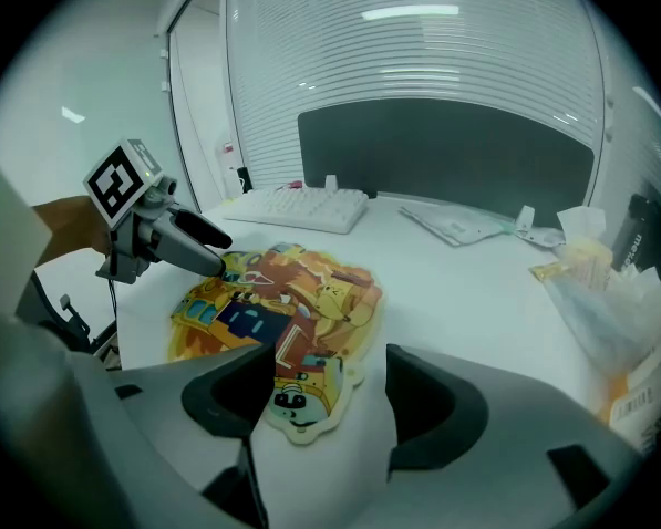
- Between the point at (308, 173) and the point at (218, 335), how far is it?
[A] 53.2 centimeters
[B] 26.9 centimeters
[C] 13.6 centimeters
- A
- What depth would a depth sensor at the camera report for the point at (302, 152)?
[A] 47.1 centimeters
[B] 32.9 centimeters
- A
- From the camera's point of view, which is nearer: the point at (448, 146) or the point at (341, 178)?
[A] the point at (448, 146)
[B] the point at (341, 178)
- A
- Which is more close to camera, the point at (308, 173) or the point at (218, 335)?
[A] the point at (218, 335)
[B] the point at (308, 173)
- A
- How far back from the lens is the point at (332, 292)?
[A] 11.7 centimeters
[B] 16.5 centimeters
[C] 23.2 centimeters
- B
